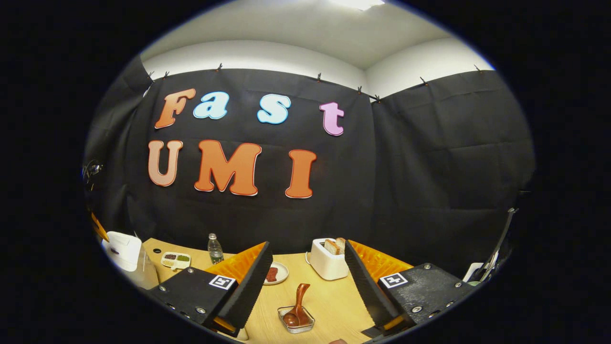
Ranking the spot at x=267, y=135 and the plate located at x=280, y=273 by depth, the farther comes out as the spot at x=267, y=135.
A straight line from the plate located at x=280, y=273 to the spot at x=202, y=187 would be 64.7 centimetres long.
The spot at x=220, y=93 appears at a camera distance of 73.4 centimetres.
